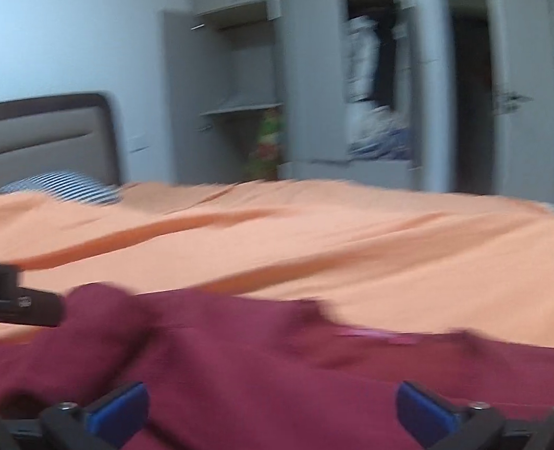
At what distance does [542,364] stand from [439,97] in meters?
2.543

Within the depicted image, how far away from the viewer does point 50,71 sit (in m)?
1.830

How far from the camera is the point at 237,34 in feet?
11.137

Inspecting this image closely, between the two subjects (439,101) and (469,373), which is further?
(439,101)

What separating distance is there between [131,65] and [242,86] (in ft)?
4.455

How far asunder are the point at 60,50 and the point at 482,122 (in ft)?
11.726

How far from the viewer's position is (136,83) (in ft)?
8.107

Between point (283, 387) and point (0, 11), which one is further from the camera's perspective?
point (0, 11)

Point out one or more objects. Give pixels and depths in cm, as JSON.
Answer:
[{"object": "dark red garment", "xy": [268, 389], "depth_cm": 21.0}]

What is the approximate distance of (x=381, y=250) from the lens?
1.344 feet

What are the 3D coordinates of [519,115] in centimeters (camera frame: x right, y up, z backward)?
(131.2, 65.7, -178.4)

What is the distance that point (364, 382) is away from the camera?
0.216m

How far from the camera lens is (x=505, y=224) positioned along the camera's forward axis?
18.59 inches

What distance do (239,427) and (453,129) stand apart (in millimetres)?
2680

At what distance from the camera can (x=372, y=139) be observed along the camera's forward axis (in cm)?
263.9

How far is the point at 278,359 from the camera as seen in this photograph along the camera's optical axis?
0.238m

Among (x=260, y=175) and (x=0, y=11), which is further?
(x=260, y=175)

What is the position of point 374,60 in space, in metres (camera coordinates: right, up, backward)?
(0.698, 1.217, -2.600)
